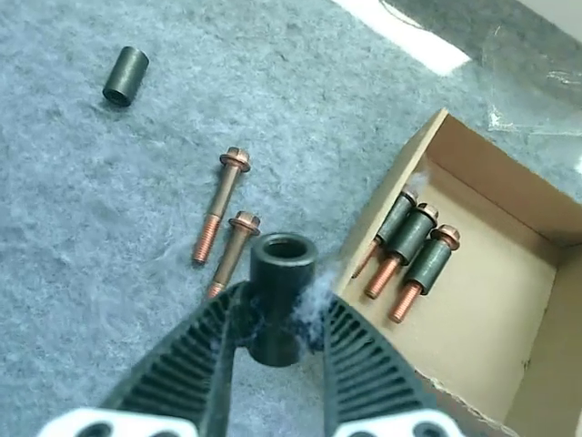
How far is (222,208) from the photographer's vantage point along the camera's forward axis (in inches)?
9.93

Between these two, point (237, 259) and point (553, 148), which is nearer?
point (237, 259)

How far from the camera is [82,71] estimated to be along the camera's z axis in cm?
26.6

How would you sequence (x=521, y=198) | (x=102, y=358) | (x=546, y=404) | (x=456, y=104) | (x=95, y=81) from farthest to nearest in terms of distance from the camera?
(x=456, y=104), (x=521, y=198), (x=95, y=81), (x=546, y=404), (x=102, y=358)

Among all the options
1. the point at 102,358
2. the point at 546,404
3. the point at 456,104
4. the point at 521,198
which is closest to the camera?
the point at 102,358

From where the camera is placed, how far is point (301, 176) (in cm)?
28.1

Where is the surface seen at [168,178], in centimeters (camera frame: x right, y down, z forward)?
(-8.4, -2.5, 25.8)

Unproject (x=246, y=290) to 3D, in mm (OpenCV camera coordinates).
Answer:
(-15, 20, 113)

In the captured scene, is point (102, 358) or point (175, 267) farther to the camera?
point (175, 267)

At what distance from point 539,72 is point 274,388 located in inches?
13.75

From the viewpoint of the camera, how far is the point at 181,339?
0.318 ft

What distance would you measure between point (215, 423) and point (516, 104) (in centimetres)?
36.0

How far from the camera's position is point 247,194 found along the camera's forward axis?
0.268 m

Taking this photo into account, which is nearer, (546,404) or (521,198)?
(546,404)

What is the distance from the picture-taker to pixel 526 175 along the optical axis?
271 millimetres

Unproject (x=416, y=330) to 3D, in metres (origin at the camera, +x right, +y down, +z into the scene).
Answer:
(0.074, 0.072, 0.265)

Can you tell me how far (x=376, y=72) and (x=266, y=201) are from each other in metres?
0.145

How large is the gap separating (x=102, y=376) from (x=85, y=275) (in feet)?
0.182

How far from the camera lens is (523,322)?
28.5 cm

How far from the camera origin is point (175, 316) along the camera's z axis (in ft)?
0.771

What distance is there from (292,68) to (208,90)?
0.066 meters

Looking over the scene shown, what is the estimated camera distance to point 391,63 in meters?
0.332
